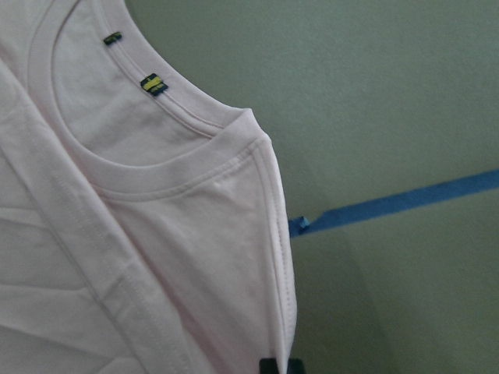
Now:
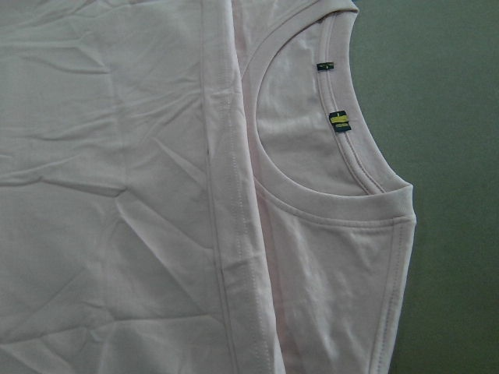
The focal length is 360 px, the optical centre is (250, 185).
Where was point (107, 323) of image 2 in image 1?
out of view
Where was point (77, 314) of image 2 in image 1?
out of view
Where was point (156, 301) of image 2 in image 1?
out of view
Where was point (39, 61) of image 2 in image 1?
out of view
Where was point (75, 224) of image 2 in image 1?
out of view
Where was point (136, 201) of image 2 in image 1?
out of view
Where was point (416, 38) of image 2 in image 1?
out of view
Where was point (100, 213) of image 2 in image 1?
out of view
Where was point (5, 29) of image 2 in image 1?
out of view
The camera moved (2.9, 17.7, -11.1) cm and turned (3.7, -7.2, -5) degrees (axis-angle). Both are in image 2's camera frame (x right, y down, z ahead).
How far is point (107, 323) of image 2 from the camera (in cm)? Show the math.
Same point in image 1: out of view, so can't triangulate
Estimated depth: about 22.8 cm
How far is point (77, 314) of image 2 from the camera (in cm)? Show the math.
Same point in image 1: out of view, so can't triangulate
Estimated depth: about 23.3 cm
